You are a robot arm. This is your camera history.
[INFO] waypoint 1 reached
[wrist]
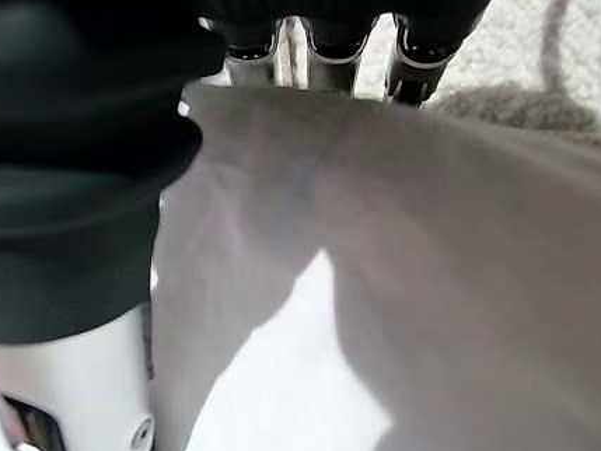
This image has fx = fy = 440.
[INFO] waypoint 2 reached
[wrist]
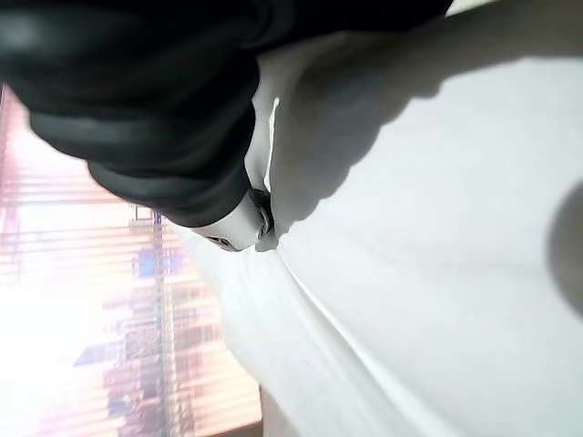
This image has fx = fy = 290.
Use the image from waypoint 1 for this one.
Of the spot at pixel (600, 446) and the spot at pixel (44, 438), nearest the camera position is the spot at pixel (44, 438).
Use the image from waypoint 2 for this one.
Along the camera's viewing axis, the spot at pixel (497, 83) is 69 millimeters out.
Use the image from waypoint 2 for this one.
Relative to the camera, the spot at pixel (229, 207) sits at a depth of 90 millimeters.
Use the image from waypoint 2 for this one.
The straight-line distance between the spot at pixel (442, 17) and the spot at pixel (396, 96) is 20 millimeters.
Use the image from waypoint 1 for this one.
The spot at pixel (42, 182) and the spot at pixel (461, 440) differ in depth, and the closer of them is the spot at pixel (42, 182).
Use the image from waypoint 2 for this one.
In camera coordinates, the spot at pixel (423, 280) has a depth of 84 millimeters.
